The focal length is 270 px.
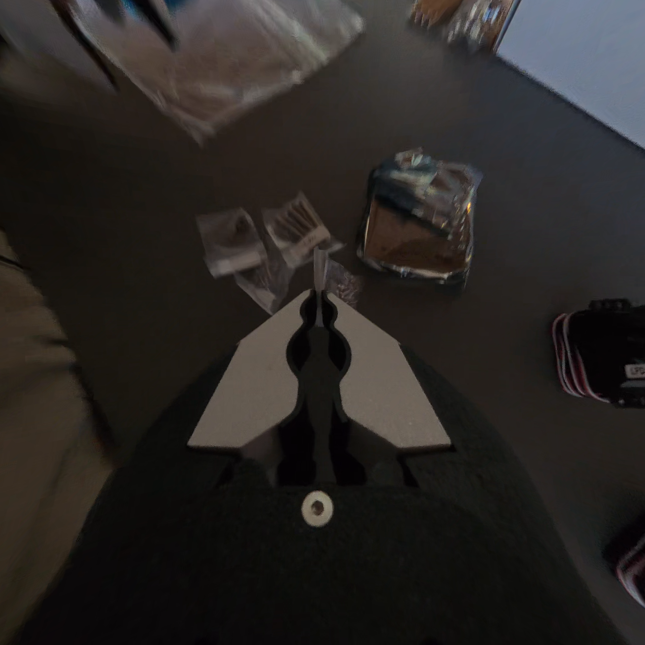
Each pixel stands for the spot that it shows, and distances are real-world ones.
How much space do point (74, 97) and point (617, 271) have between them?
44.6 centimetres

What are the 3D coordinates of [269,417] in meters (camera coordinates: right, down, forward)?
(-0.014, 0.025, 0.071)

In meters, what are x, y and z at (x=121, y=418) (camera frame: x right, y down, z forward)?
(-0.137, 0.065, 0.185)

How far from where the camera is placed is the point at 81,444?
17.8 centimetres

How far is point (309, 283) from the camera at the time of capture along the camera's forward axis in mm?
191

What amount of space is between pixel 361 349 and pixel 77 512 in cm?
21.0

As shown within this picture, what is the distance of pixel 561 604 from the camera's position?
0.041 m

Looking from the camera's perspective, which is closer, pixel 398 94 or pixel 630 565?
pixel 630 565

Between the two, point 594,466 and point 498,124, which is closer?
point 594,466

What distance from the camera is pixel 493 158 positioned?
0.197 metres

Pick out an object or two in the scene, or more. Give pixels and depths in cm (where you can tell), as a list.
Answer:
- small clear bag [337,279]
- dark desk [139,209]: 21.3 cm

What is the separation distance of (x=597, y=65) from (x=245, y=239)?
26.0 cm

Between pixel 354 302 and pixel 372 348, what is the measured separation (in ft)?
0.310

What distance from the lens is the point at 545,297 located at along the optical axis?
17.6 cm

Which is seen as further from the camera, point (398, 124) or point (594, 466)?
point (398, 124)

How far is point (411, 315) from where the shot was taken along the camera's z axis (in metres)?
0.181

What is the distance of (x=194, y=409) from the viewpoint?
2.87 inches

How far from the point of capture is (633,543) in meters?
0.141
